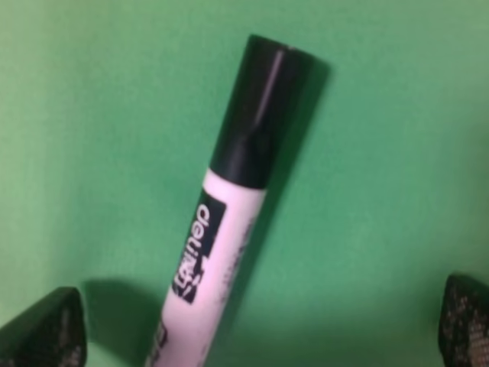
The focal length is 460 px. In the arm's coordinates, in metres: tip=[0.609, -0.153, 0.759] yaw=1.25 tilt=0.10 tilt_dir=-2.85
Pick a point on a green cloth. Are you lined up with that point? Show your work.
Green cloth: at (116, 87)
Spot straight below the gripper: (260, 295)
Offset right in the picture ≈ -0.034 m
Offset up in the picture ≈ 0.055 m
Picture right, in the arm's axes = (cos(yaw), sin(yaw)) = (cos(1.25), sin(1.25)) = (0.315, 0.949)
Picture up, in the arm's axes = (-sin(yaw), cos(yaw)) = (-0.949, 0.315)
Move = offset right × picture right + offset up × picture up = -0.034 × (0.315, 0.949) + 0.055 × (-0.949, 0.315) = (-0.063, -0.015) m
Goal = tip + move = (0.609, -0.153) + (-0.063, -0.015) = (0.546, -0.168) m
Length of the move = √((-0.063)² + (-0.015)²) = 0.065 m
Lined up (within 0.02 m)? 0.065 ≥ 0.02, so no
